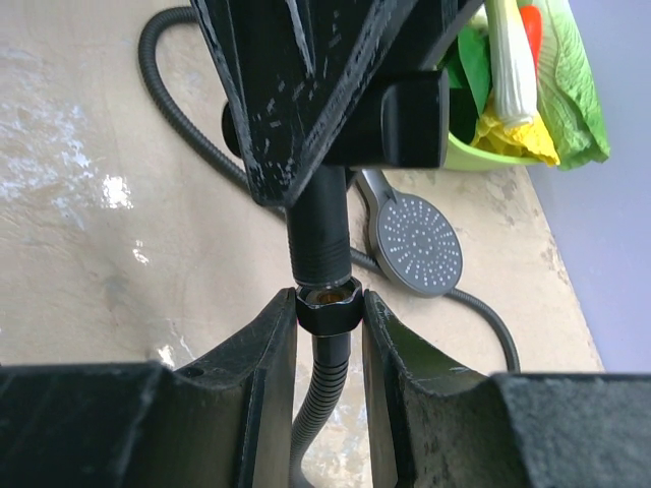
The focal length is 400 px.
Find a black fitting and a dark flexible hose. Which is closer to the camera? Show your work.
Black fitting: pixel (329, 312), depth ~ 12.9 cm
Dark flexible hose: pixel (329, 376), depth ~ 15.1 cm
Compare the depths: 12.9 < 15.1
Closer to the camera: black fitting
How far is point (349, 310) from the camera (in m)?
0.13
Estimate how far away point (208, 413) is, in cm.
4.7
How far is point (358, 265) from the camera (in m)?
0.40
